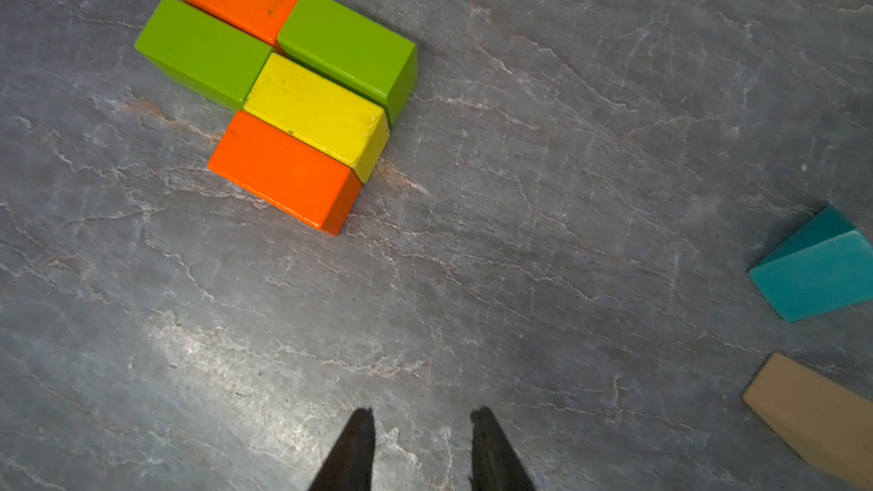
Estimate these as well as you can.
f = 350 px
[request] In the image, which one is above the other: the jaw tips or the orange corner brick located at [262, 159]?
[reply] the orange corner brick located at [262, 159]
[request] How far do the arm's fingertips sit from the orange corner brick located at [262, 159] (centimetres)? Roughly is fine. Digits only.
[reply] 13
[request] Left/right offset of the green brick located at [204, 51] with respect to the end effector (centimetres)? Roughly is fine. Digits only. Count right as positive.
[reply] -10
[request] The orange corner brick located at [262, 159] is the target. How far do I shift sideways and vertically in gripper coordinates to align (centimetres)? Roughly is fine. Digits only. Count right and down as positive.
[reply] -7, -5
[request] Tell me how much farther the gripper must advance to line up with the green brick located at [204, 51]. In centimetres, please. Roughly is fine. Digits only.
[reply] 12
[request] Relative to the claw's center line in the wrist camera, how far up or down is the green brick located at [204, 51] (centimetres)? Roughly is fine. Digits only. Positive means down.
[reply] -9
